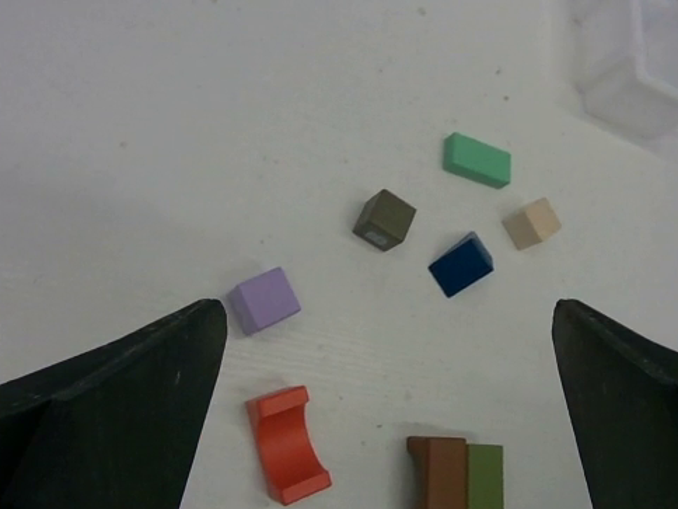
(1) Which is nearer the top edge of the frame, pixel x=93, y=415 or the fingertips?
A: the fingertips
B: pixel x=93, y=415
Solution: A: the fingertips
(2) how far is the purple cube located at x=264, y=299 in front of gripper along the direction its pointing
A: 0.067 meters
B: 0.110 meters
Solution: B: 0.110 meters
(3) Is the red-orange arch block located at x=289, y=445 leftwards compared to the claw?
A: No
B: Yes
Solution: B: Yes
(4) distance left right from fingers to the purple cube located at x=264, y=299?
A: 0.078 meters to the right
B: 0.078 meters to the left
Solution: B: 0.078 meters to the left
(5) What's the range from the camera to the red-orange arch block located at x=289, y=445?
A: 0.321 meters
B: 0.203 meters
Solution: A: 0.321 meters
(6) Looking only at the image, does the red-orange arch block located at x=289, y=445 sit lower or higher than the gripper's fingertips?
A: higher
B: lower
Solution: B: lower
